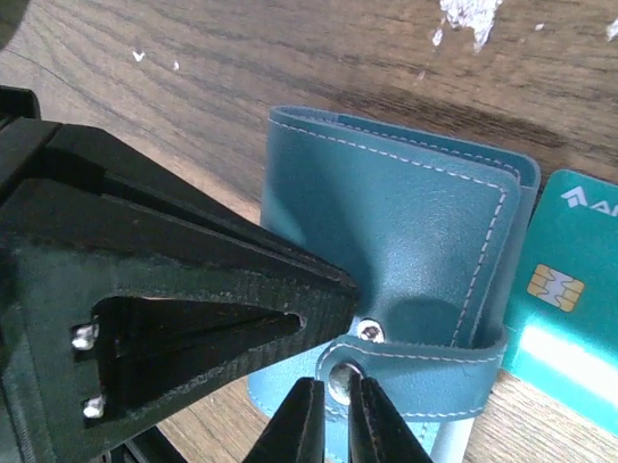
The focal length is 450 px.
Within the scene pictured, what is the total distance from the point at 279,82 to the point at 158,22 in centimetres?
7.2

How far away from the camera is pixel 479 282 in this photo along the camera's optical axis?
0.099 metres

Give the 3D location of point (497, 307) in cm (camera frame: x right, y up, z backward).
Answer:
(4.4, -1.8, -10.1)

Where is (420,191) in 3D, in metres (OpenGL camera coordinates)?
(0.026, 0.009, -0.103)

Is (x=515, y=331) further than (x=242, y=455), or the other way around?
(x=242, y=455)

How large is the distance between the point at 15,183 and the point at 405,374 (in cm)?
8.9

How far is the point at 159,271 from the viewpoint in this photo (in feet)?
0.279

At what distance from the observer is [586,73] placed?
0.089 meters

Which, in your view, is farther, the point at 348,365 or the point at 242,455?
the point at 242,455

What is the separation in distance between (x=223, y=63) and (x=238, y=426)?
0.162 m

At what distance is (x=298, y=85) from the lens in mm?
142

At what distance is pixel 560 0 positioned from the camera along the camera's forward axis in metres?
0.090

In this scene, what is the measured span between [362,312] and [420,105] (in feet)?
0.188

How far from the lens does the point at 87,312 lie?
8.2 cm

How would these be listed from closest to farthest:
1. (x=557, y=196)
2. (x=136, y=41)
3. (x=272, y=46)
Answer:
(x=557, y=196) < (x=272, y=46) < (x=136, y=41)

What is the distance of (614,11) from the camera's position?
0.277ft

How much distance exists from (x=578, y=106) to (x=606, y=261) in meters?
0.034

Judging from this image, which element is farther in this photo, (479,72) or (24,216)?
(479,72)

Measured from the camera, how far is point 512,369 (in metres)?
0.113

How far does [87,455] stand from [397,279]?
8.3 centimetres

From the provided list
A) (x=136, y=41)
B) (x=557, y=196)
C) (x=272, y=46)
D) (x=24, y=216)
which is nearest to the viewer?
(x=24, y=216)

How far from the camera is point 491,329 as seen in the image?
0.103 m

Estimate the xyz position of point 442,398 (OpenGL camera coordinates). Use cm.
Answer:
(3.2, -4.0, -10.4)
